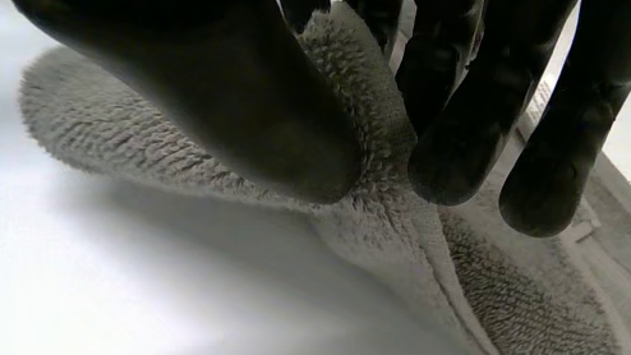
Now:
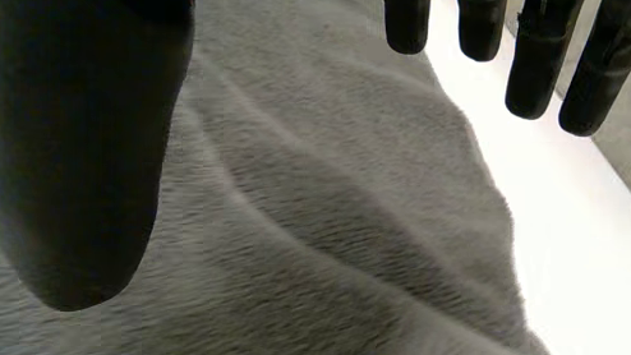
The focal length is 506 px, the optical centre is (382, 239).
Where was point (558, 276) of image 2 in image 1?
out of view
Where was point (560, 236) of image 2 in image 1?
out of view
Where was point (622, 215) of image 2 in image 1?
out of view
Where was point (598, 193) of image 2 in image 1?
out of view
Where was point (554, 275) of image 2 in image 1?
out of view
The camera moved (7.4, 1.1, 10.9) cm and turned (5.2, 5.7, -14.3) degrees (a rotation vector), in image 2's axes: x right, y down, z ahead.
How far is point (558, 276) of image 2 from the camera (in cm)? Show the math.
Same point in image 1: out of view, so can't triangulate
Estimated depth ~ 41.8 cm
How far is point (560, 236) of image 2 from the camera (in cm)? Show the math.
Same point in image 1: out of view, so can't triangulate
Estimated depth ~ 45.3 cm
